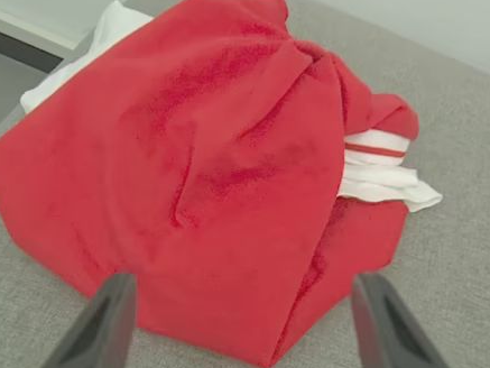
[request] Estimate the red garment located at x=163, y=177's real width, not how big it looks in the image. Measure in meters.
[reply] 0.150 m
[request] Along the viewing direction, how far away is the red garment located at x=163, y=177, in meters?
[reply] 0.223 m
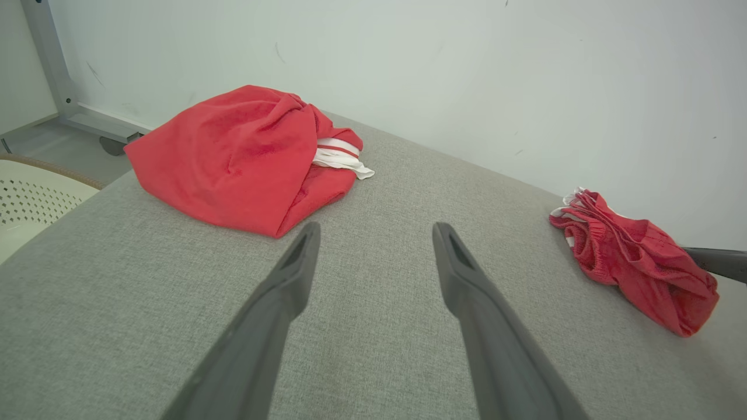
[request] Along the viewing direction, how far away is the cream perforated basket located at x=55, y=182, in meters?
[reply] 0.457 m
